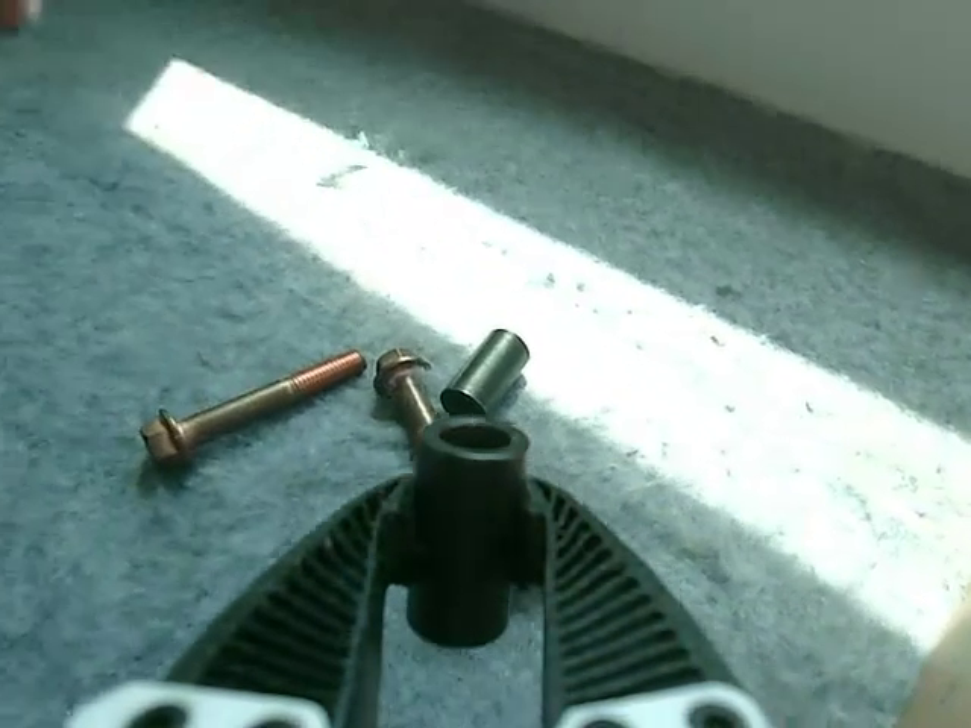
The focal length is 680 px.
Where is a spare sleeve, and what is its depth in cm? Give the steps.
Position in the image: (489, 372)
Opposite edges: (469, 363), (505, 392)
Apparent span = sqrt((505 - 469)^2 + (392 - 363)^2) = 46 px
Actual span ≈ 1.6 cm
Distance = focal length * actual span / apparent span = 680 * 1.6 / 46 = 23.7 cm
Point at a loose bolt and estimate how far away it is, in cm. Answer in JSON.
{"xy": [251, 405], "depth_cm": 22.4}
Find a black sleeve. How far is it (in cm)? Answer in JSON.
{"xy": [466, 522], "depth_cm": 11.2}
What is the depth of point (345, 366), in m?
0.241
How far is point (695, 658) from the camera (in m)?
0.082
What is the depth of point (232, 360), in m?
0.247
